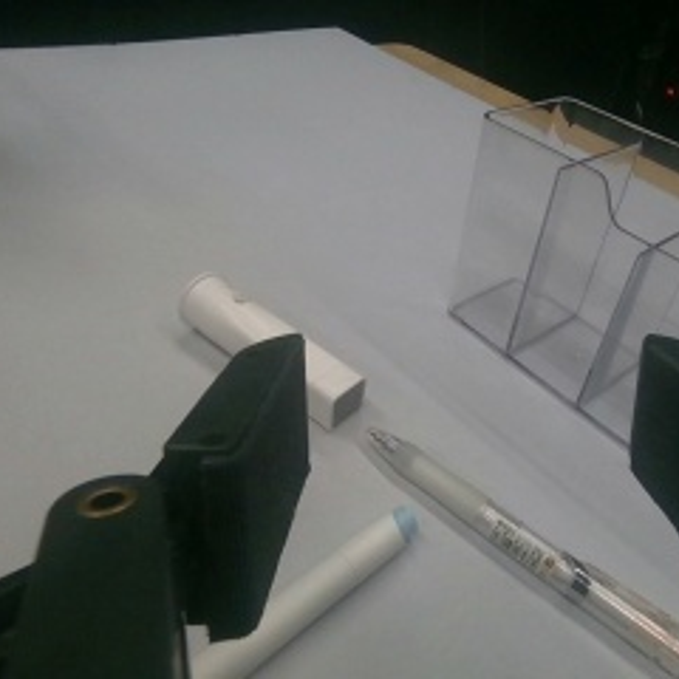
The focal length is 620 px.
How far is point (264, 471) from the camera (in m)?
0.074
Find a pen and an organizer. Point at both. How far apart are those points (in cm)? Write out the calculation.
Pen: at (669, 643), depth ≈ 19.0 cm
Organizer: at (632, 241), depth ≈ 21.5 cm
Difference across the image ≈ 12.9 cm
Depth difference = 21.5 − 19.0 = 2.5 cm
Total distance = √(difference across the image² + depth difference²) = √(12.9² + 2.5²) = 13.1 cm
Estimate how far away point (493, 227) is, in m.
0.265
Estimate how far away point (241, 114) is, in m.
0.471
